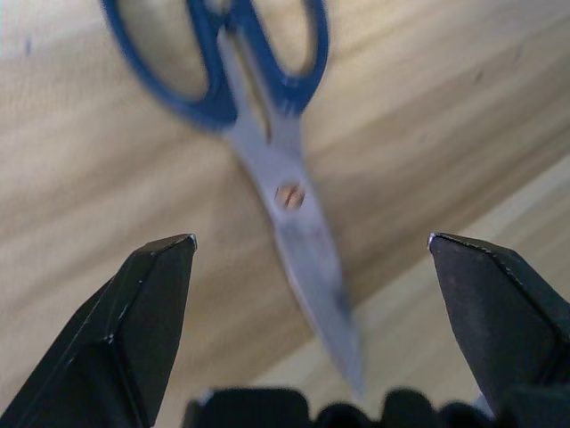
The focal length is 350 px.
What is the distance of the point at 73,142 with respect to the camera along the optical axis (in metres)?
0.115

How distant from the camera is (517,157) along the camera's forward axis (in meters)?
0.159

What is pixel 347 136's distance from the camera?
0.456 ft

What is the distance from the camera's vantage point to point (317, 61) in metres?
0.137

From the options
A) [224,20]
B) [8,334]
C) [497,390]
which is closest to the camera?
[497,390]

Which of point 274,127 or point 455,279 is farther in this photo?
point 274,127

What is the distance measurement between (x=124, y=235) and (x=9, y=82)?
0.204 ft

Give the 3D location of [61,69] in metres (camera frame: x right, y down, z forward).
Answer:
(-0.075, -0.049, 0.116)

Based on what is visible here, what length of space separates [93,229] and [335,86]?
4.07 inches

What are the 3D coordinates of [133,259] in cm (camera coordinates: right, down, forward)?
(-3.4, 1.0, 7.8)

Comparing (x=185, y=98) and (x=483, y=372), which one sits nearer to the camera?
(x=483, y=372)

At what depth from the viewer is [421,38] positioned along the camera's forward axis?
0.154 metres

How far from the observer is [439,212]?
14.6 centimetres

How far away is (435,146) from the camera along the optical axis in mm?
149

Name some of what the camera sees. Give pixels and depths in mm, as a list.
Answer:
- scissors [294,215]: 128 mm

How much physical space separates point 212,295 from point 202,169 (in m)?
0.044

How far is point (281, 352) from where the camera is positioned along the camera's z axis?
0.401ft

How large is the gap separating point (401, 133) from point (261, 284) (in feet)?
0.276
